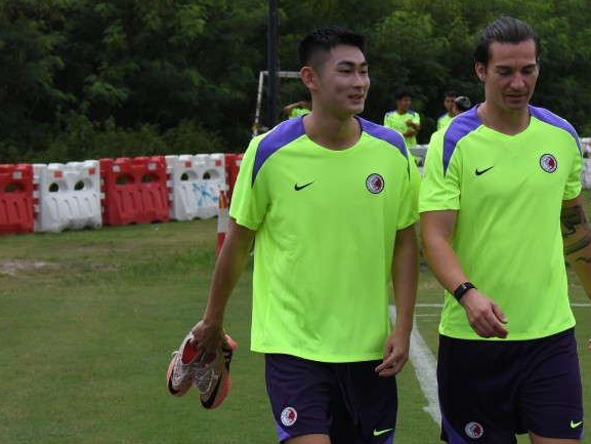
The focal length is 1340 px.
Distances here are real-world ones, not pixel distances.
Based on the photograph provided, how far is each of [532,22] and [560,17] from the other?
2.09 meters

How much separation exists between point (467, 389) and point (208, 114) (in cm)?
3178

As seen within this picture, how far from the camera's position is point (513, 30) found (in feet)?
15.6

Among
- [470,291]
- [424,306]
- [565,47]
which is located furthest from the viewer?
[565,47]

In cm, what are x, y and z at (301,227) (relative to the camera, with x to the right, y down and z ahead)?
(2, 2, 461)

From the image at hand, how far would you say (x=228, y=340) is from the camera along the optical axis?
16.3 feet

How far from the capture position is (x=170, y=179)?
23365 mm

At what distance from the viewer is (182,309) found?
41.8 feet

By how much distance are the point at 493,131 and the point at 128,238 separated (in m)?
15.9

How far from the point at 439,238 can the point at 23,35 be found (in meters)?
28.6

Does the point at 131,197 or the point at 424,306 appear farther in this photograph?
the point at 131,197

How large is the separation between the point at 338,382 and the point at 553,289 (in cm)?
84

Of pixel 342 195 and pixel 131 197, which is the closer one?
pixel 342 195

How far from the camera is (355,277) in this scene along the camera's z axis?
15.1ft

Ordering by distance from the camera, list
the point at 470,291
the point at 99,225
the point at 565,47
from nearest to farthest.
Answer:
the point at 470,291 → the point at 99,225 → the point at 565,47

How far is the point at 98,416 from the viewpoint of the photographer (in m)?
8.06

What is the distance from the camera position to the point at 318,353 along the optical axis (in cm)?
456

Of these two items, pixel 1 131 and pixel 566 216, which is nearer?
pixel 566 216

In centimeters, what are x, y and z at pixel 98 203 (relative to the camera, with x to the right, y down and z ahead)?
(-318, -30, 2202)

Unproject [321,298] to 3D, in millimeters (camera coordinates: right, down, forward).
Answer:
(87, 262, 4590)

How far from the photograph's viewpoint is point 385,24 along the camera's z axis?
3199cm

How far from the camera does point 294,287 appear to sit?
461cm

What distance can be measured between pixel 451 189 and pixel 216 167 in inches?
770
